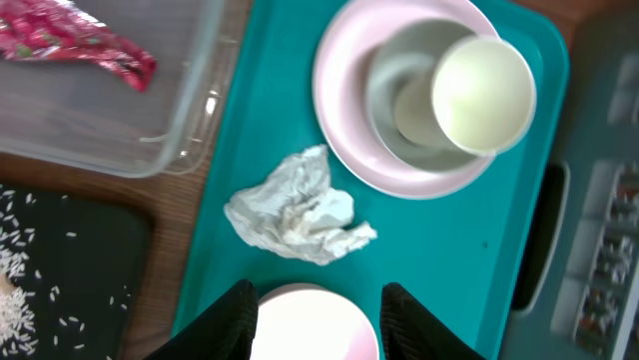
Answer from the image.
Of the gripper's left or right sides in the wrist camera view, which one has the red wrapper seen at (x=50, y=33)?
Left.
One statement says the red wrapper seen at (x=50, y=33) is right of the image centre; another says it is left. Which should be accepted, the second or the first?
The second.
